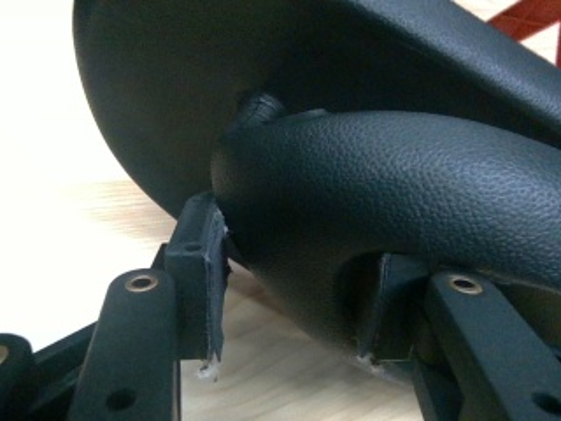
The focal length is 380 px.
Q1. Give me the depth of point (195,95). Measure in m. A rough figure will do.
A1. 0.10

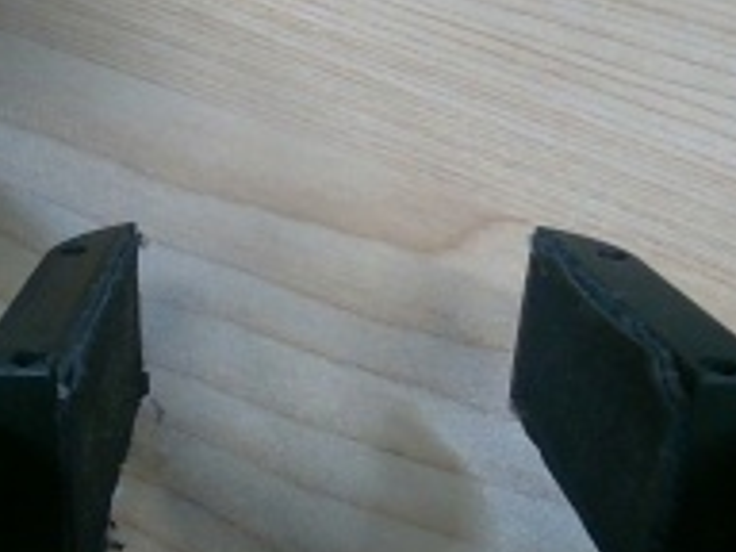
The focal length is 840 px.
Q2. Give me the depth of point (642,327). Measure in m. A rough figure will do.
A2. 0.08

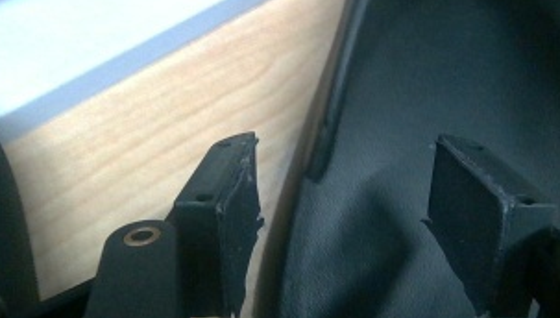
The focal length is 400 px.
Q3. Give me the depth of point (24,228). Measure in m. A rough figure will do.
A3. 0.12

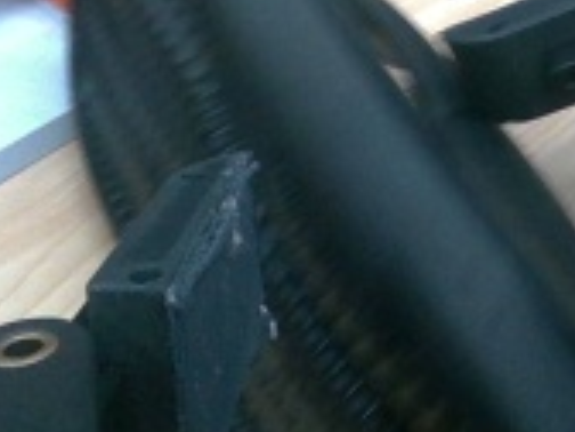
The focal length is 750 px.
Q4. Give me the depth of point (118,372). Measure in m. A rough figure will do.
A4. 0.07

